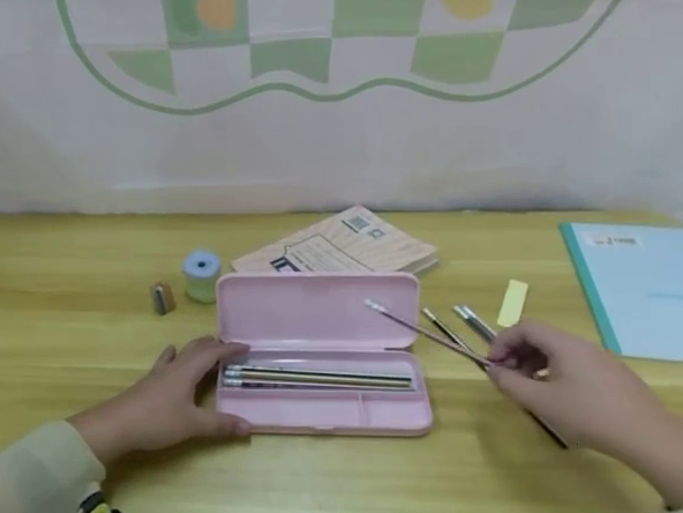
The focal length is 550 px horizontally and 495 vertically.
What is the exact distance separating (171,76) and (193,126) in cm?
8.0

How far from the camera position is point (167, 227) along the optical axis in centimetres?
74.1

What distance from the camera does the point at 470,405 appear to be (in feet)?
1.927

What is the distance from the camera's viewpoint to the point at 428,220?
79.4 cm

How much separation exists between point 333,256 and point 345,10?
31.4cm

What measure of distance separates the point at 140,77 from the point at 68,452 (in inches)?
16.39

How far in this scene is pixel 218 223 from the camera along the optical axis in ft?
2.486

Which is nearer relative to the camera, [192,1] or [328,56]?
[192,1]

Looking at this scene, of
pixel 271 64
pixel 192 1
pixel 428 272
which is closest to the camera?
pixel 192 1

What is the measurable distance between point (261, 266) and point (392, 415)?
24.6 cm

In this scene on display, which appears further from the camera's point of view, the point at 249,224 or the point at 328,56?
the point at 249,224

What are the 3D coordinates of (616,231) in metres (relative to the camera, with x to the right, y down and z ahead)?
(0.332, -0.038, 0.776)

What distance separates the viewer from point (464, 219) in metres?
0.802

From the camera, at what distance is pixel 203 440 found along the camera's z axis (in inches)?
20.80

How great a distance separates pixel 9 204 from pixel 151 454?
0.447 meters

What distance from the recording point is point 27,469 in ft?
1.280

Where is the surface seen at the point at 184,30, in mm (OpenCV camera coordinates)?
(-156, -255, 522)

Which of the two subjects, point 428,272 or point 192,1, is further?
point 428,272

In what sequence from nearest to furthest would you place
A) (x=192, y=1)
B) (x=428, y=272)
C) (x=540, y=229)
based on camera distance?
1. (x=192, y=1)
2. (x=428, y=272)
3. (x=540, y=229)

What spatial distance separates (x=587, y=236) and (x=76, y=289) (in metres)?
0.635

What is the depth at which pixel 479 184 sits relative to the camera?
0.783 meters

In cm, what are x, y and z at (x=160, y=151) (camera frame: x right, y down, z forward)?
(-22.4, -14.6, 65.5)

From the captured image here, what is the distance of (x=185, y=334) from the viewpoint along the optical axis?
2.000ft
